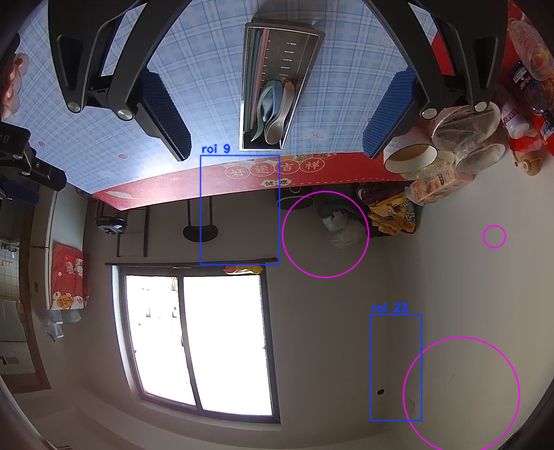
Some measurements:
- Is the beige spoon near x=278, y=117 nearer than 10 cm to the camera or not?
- no
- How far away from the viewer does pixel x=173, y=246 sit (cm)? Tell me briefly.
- Estimated at 145.5 cm.
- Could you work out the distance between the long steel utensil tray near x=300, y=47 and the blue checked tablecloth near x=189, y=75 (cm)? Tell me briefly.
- Approximately 17.7 cm.
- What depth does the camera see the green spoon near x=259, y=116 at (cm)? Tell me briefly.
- About 36.0 cm from the camera.
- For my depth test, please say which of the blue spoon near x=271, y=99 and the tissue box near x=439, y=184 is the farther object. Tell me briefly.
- The tissue box is further.
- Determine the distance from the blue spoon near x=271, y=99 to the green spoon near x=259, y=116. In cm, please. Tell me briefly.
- approx 4.2 cm
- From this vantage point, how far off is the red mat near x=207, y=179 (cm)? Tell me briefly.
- Looks like 63.0 cm.
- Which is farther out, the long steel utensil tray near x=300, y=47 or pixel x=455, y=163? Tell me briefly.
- I think pixel x=455, y=163.
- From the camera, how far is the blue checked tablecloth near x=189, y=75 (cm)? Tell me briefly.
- 26.3 cm, roughly.
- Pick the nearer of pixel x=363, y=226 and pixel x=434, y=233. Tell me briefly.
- pixel x=434, y=233
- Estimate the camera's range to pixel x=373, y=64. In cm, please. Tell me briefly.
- I'd estimate 25.7 cm.
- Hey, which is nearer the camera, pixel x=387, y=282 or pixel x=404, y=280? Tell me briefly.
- The closer one is pixel x=404, y=280.
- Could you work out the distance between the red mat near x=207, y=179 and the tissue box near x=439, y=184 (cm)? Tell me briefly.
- Close to 78.8 cm.
